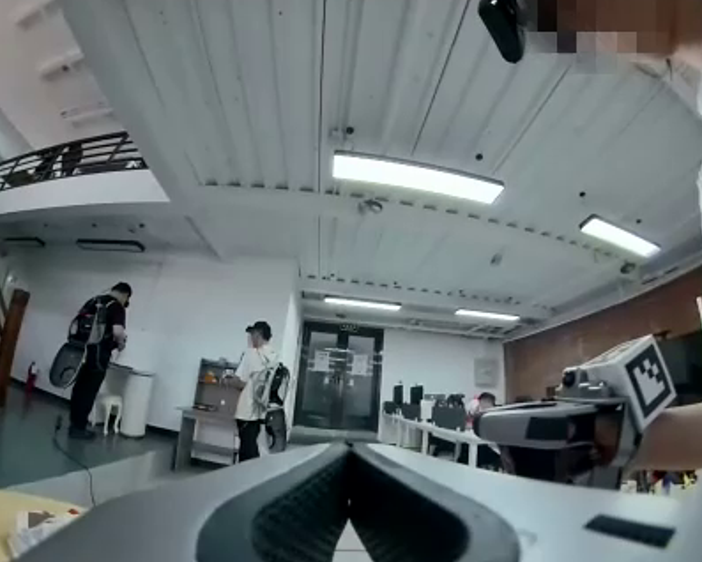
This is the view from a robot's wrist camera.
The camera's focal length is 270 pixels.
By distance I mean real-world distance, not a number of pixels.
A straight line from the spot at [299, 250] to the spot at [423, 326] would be 270 centimetres long.
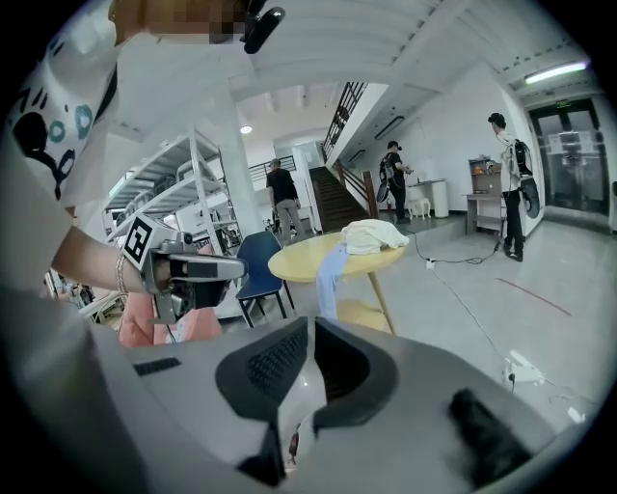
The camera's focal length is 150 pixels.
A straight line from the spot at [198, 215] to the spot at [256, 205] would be 688 centimetres long.
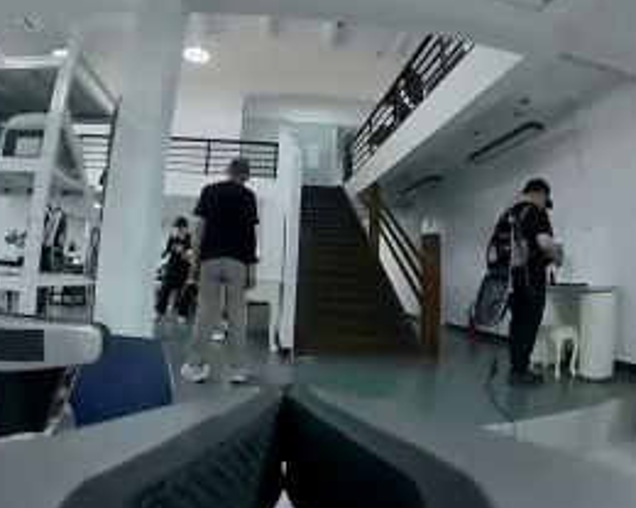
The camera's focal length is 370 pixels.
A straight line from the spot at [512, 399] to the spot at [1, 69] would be 341 centimetres long.
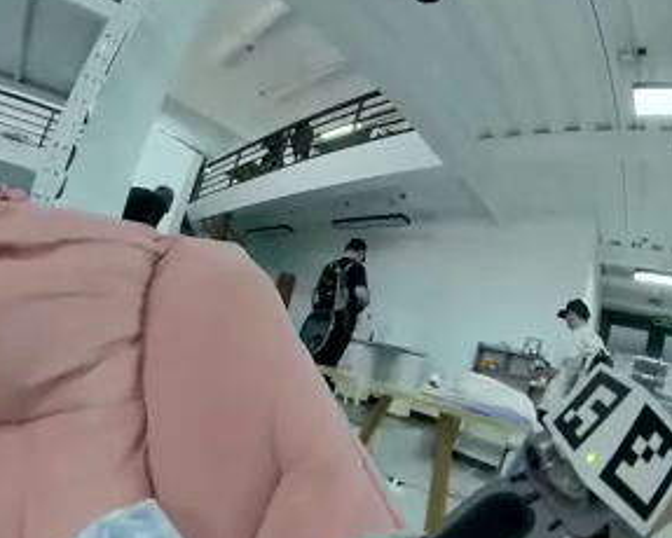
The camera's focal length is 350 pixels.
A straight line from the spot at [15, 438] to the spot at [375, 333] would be 458 centimetres long.
